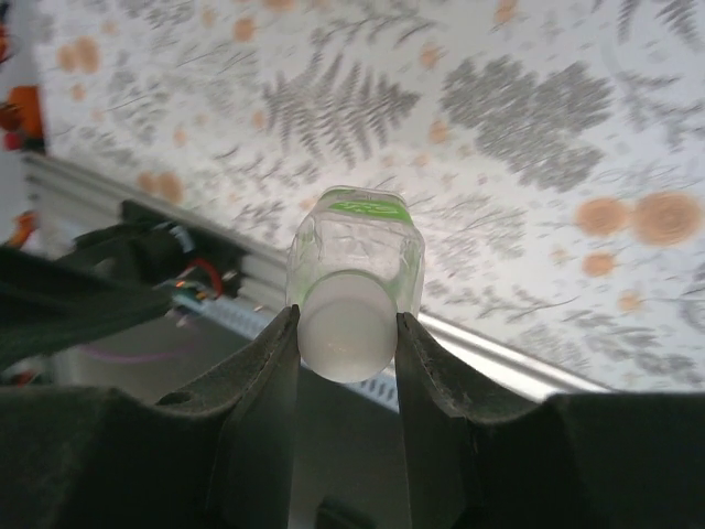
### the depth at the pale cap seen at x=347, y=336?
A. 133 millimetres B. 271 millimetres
A

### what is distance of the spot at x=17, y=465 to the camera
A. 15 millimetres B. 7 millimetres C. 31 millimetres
C

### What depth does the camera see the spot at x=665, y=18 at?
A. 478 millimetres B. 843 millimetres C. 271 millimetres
C

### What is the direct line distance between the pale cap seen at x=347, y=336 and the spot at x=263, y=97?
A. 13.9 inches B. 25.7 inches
A

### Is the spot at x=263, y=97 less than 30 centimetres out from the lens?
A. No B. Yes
A

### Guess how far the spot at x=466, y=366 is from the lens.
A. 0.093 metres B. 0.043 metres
A

